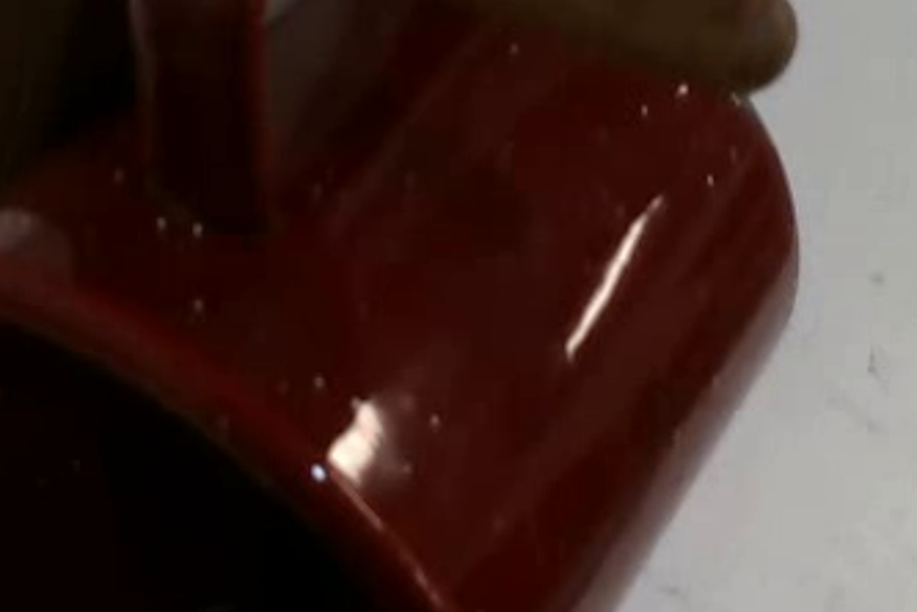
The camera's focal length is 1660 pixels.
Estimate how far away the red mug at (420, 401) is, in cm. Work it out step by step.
Real size: about 7.3 cm
Endpoints: (103, 127), (624, 578)
Apparent size = sqrt((624 - 103)^2 + (578 - 127)^2) = 689 px
Depth = focal length * real size / apparent size = 1660 * 7.3 / 689 = 17.6 cm
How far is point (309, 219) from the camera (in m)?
0.164
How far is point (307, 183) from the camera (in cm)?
16.6
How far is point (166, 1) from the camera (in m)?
0.152
